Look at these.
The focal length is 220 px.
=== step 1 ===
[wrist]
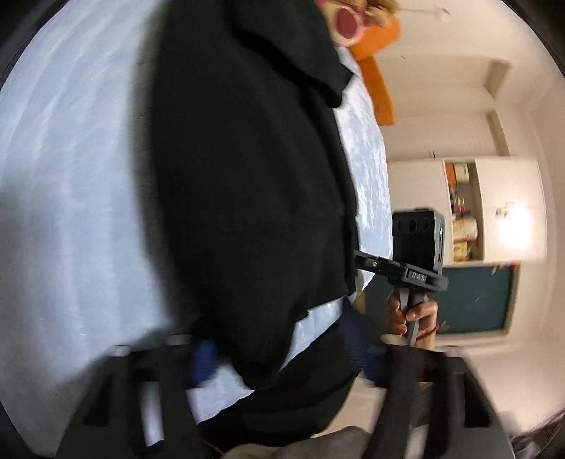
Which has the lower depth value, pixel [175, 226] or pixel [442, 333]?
Pixel [175, 226]
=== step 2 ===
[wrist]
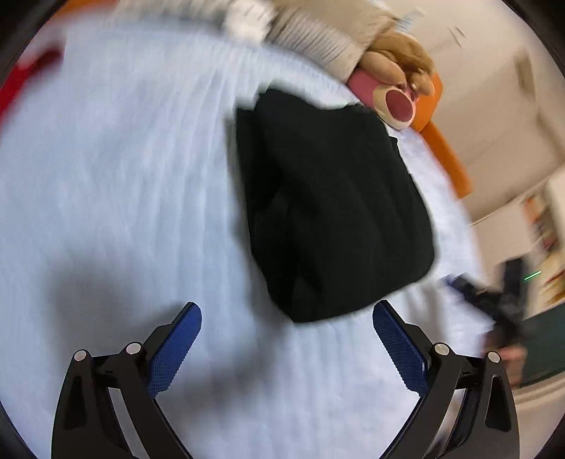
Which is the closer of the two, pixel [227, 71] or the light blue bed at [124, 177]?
The light blue bed at [124, 177]
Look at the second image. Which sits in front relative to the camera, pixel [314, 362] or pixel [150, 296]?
Pixel [150, 296]
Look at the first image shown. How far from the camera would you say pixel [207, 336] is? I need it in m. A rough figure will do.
0.1 m
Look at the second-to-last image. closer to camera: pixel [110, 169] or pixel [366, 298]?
Pixel [110, 169]
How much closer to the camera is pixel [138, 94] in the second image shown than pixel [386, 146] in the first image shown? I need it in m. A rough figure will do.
2.1 m
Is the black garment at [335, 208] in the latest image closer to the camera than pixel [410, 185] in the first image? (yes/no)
Yes
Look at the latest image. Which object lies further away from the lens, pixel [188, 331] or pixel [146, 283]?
Pixel [146, 283]
